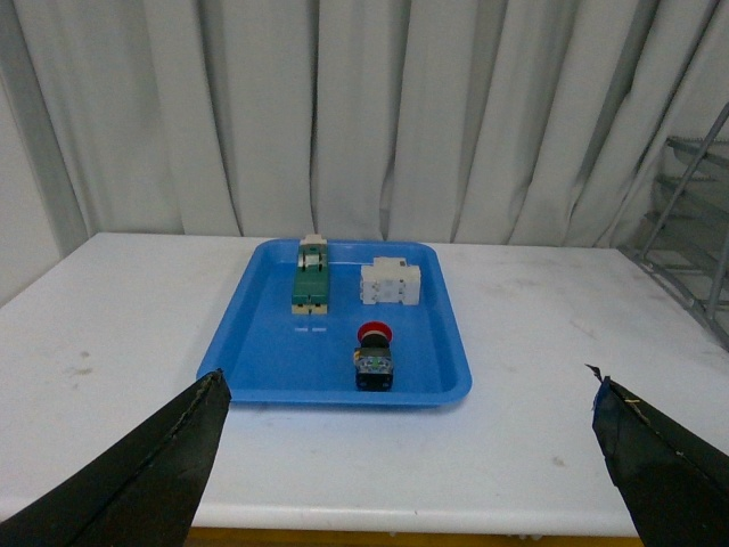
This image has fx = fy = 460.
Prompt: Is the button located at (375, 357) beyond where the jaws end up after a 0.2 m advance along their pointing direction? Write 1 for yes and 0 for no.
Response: 1

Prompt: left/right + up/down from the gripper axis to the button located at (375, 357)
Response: 0.003 m right, then 0.224 m down

